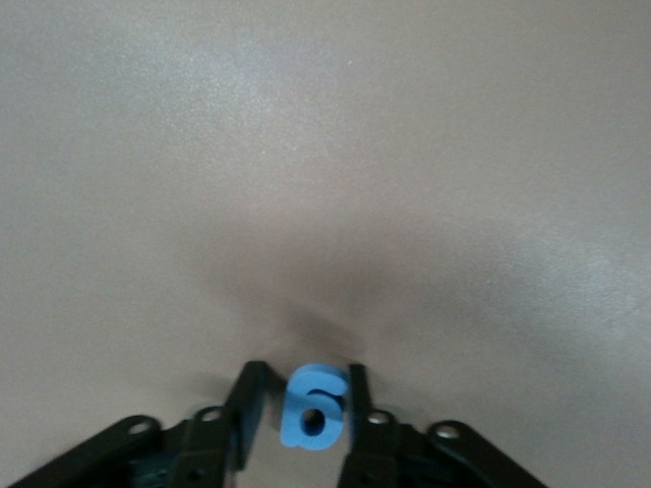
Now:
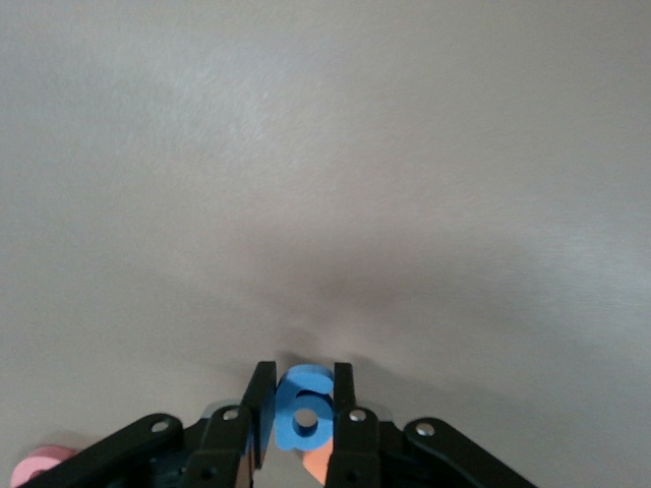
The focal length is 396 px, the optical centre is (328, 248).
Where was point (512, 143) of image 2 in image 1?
[624, 137]
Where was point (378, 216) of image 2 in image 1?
[466, 212]
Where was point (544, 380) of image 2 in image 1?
[636, 404]
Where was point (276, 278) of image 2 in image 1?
[343, 278]
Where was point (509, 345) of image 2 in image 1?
[599, 363]
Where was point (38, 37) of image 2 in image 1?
out of view
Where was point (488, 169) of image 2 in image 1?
[594, 165]
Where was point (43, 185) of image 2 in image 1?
[76, 158]
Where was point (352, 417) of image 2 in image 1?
on the gripper
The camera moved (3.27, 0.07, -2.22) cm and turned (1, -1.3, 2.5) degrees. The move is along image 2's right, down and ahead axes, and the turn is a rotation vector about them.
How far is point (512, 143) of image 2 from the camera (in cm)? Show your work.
Same point in image 1: (624, 137)
Lens distortion: small
Corrected for the turn = (624, 137) rotated by (-1, 1.3, -2.5) degrees = (632, 129)
Shift in x = 632 - 512 = 120 px
Pixels from centre = 632 - 328 = 304 px
Depth = (focal length × move right - pixels from centre × move ahead) / shift = (396 × 3.27 - 304 × (-2.22)) / 120 = (1294.92 - (-674.88)) / 120 = 1969.8 / 120 = 16.4 cm
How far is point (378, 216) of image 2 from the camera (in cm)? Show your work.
Same point in image 1: (466, 212)
Lens distortion: small
Corrected for the turn = (466, 212) rotated by (-1, 1.3, -2.5) degrees = (474, 212)
Shift in x = 474 - 378 = 96 px
Pixels from centre = 474 - 328 = 146 px
Depth = (focal length × move right - pixels from centre × move ahead) / shift = (396 × 3.27 - 146 × (-2.22)) / 96 = (1294.92 - (-324.12)) / 96 = 1619.04 / 96 = 16.9 cm
